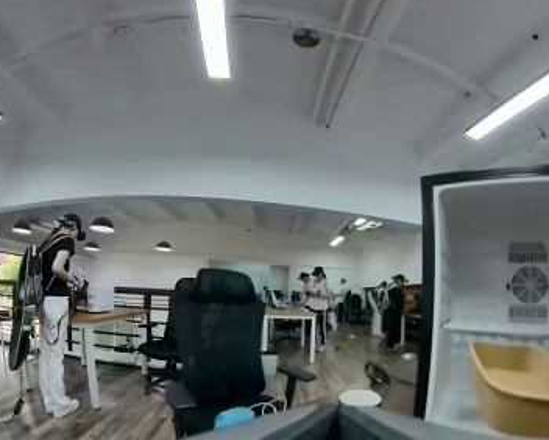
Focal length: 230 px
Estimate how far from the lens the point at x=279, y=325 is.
Estimated at 428.5 centimeters.
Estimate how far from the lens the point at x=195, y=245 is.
Estimated at 506.9 centimeters.
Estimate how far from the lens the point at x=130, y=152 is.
Estimated at 312.0 centimeters.
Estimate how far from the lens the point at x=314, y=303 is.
Estimated at 410.9 centimeters.
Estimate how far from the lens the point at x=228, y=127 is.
Estimated at 328.1 centimeters.
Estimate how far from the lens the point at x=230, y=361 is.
Estimated at 105.8 centimeters.
